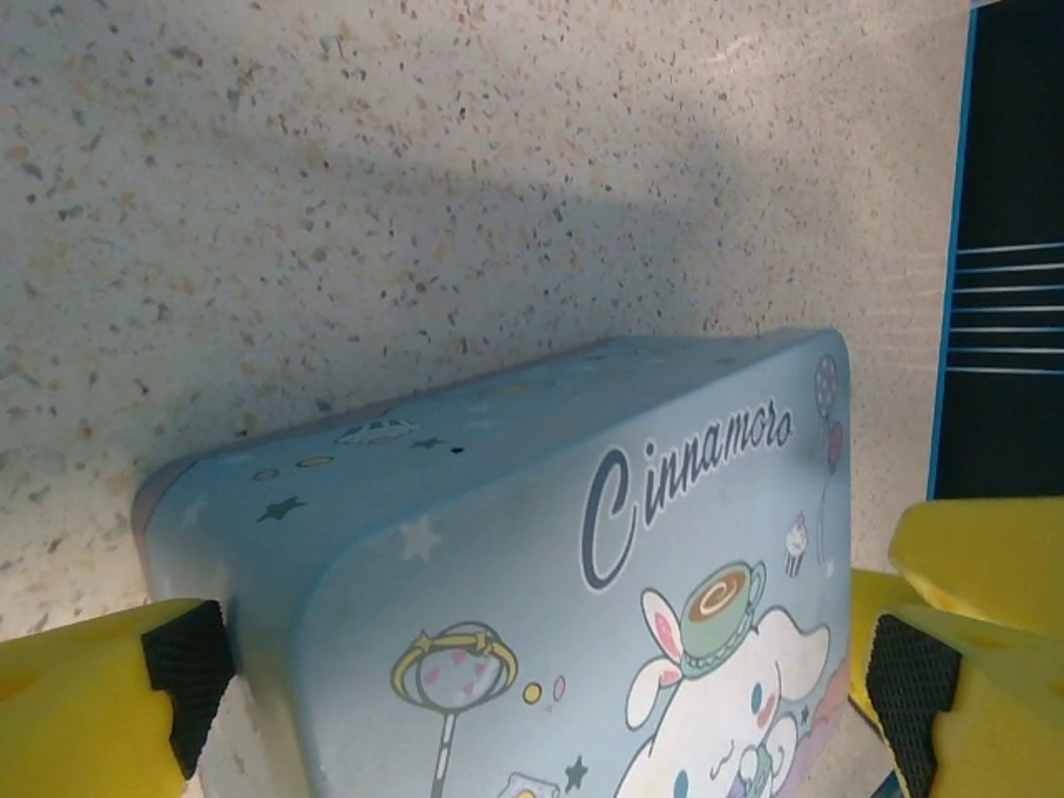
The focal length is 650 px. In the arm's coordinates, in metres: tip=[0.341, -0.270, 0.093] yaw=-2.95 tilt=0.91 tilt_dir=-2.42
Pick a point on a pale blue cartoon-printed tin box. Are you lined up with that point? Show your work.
Pale blue cartoon-printed tin box: pixel (556, 577)
Going straight down, the gripper lands at: (518, 627)
Gap right in the image: about 0.008 m
Gap up in the image: about 0.006 m
Image right, in the arm's axes = (cos(yaw), sin(yaw)) = (cos(-2.95), sin(-2.95)) = (-0.982, -0.190)
Image up, in the arm's axes = (-sin(yaw), cos(yaw)) = (0.190, -0.982)
Move = gap right * image right + gap up * image up = 0.008 * (-0.982, -0.190) + 0.006 * (0.190, -0.982) = (-0.007, -0.007) m
New position = tip + move = (0.341, -0.270) + (-0.007, -0.007) = (0.334, -0.277) m
Distance to move = sqrt((-0.007)^2 + (-0.007)^2) = 0.010 m
Lined up (within 0.02 m)? 0.010 < 0.02, so yes
